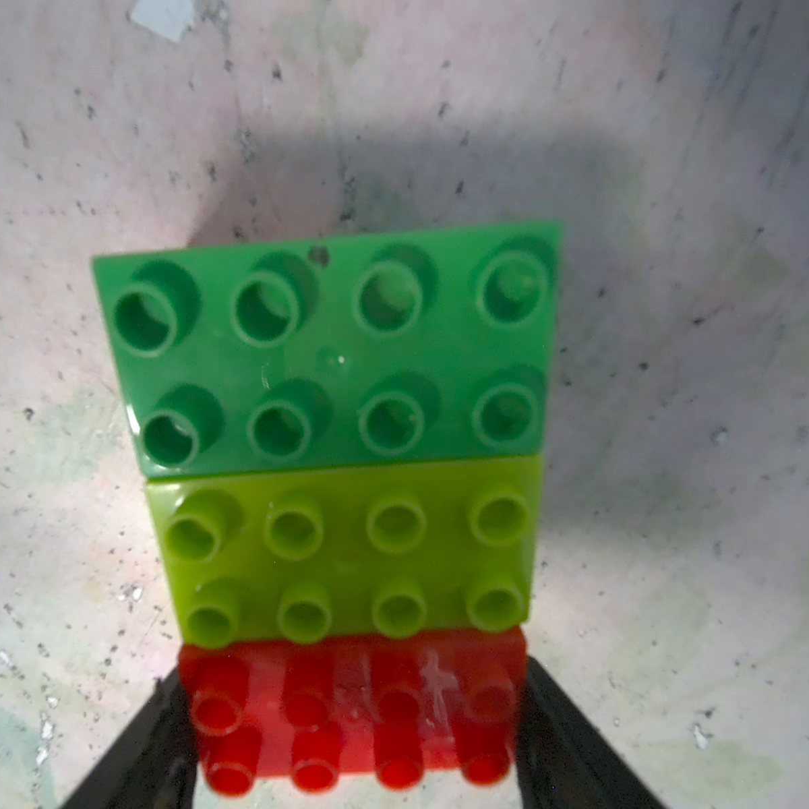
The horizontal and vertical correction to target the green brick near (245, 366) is 14 mm left and 65 mm up.
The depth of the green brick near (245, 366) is 64 mm.
